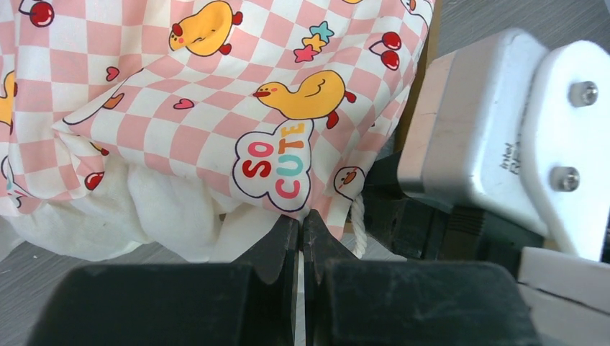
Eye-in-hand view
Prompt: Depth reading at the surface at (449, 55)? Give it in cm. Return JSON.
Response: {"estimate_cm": 8.1}

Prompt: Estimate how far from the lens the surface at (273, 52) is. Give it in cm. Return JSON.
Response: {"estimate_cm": 18.0}

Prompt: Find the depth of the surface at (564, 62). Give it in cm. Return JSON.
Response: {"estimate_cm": 6.6}

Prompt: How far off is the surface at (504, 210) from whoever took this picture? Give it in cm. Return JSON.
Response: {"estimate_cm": 6.7}

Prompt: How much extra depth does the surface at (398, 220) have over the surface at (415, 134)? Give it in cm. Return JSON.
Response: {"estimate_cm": 4.2}

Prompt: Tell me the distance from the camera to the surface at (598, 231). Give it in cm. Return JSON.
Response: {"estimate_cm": 7.1}

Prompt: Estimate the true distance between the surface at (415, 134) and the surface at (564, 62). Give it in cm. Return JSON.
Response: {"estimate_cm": 3.4}

